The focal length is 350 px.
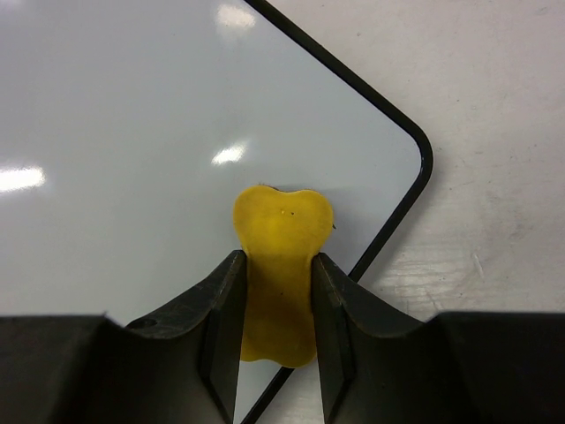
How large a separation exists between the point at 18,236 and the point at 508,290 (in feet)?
0.70

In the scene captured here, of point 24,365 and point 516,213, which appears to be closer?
point 24,365

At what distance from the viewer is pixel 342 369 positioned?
6.5 centimetres

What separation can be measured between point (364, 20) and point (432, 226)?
14.4cm

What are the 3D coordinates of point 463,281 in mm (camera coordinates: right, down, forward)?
(82, 32, 155)

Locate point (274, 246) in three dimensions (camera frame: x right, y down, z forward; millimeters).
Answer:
(-3, 14, 135)

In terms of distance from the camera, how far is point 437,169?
6.89 inches

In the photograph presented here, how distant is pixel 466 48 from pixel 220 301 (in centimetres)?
18.9

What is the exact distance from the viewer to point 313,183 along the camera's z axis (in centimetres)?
15.2

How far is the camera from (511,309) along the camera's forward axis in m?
0.14

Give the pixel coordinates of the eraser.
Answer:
(282, 220)

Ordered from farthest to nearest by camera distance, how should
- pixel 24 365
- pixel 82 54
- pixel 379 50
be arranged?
pixel 379 50 > pixel 82 54 > pixel 24 365

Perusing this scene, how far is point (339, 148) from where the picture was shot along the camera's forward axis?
0.15 meters

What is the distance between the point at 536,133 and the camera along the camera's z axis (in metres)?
0.16

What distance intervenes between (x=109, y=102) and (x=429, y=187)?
15.3cm

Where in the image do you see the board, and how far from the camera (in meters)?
[132, 132], 0.145 meters

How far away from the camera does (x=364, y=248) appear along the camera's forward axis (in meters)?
0.16

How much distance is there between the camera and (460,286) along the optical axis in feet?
0.51

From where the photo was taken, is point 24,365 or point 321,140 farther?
point 321,140
